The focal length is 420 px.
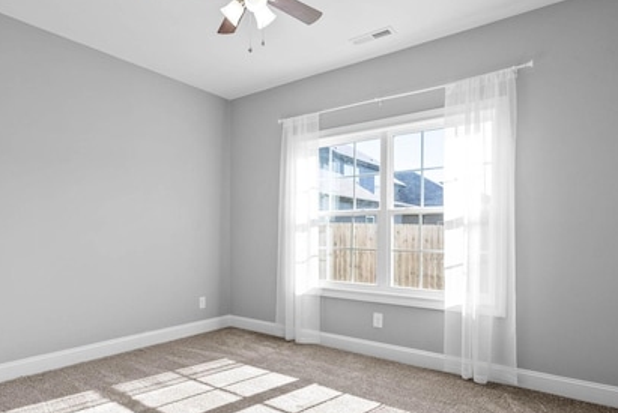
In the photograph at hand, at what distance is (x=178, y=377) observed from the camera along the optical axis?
313 centimetres

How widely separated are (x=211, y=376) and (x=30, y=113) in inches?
99.4

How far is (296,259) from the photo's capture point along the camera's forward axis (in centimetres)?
433

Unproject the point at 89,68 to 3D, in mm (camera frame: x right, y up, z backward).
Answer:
(-1943, 1219, -3583)

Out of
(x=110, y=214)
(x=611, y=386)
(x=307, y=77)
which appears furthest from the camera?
(x=307, y=77)

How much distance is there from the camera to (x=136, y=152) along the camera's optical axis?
398 centimetres

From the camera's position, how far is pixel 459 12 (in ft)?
11.1

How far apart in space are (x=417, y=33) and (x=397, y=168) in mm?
1136

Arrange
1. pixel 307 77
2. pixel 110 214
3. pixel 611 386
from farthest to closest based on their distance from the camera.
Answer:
1. pixel 307 77
2. pixel 110 214
3. pixel 611 386

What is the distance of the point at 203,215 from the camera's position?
4736 millimetres

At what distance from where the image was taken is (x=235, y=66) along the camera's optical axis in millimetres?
4179

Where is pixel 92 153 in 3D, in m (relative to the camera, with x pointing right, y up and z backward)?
(-1.93, 0.47, -3.58)

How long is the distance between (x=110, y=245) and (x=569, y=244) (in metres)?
3.64

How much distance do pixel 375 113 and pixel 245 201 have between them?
177 centimetres

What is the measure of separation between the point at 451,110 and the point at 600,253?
1442 mm

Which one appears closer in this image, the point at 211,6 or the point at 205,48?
the point at 211,6

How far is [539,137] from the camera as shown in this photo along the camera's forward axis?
3.32 meters

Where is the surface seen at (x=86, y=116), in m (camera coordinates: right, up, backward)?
(-1.96, 0.79, -3.55)

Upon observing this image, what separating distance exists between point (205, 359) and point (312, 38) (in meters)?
2.91

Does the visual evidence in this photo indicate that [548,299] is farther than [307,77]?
No

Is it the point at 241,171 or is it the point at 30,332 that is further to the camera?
the point at 241,171

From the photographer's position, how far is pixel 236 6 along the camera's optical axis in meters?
2.50

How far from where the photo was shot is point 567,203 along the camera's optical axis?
3.20 meters
